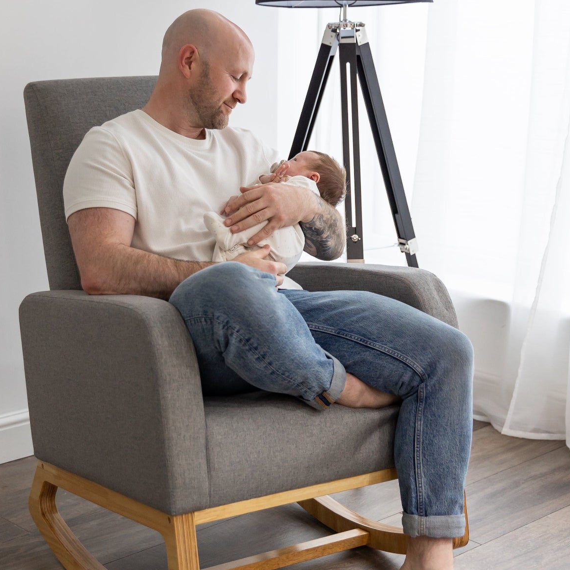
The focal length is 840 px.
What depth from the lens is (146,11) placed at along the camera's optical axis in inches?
98.1

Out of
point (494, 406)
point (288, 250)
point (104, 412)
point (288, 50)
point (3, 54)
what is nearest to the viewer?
point (104, 412)

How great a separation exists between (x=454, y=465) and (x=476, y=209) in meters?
1.41

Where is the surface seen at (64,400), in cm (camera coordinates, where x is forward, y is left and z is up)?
(155, 41, -21)

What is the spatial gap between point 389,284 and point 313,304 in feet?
0.65

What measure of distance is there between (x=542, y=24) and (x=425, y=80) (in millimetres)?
420

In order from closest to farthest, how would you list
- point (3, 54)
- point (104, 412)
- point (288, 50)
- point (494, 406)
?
1. point (104, 412)
2. point (3, 54)
3. point (494, 406)
4. point (288, 50)

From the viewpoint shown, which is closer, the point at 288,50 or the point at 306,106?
the point at 306,106

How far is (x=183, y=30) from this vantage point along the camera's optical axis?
1.77 meters

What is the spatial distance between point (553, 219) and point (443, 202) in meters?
0.44

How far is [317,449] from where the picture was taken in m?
1.44

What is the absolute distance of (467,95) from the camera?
2.71 metres

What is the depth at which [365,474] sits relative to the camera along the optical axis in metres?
1.53

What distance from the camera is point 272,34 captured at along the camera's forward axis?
284cm

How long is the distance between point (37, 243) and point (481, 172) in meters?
1.38

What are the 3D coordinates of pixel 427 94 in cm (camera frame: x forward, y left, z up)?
(274, -46, 61)

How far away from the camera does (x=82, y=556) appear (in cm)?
167

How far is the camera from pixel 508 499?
2.09 m

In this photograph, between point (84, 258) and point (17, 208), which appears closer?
point (84, 258)

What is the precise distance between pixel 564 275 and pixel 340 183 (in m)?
0.85

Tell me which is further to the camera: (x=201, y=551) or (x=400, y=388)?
(x=201, y=551)

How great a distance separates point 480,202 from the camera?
8.92ft

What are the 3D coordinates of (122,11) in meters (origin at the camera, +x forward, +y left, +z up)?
(2.44, 0.47, 0.79)
